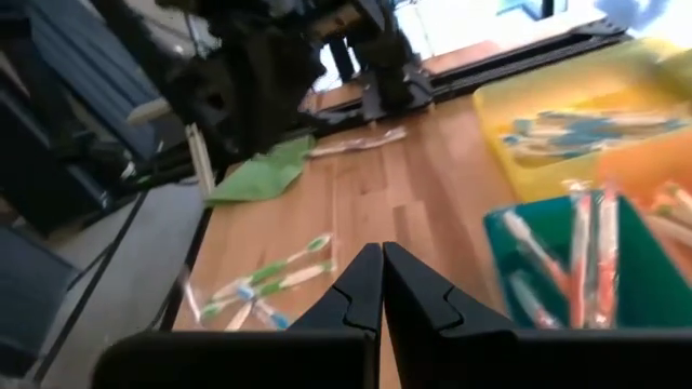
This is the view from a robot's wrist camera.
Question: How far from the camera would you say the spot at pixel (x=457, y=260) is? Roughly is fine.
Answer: 16 inches

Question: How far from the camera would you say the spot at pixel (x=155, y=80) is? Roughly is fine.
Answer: 22 inches

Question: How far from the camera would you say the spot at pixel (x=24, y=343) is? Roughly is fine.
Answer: 67 inches

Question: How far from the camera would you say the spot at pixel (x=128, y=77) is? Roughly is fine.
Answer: 99 inches

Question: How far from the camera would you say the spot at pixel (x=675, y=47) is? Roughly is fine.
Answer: 18 inches

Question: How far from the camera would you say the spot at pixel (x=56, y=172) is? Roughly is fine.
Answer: 90 inches

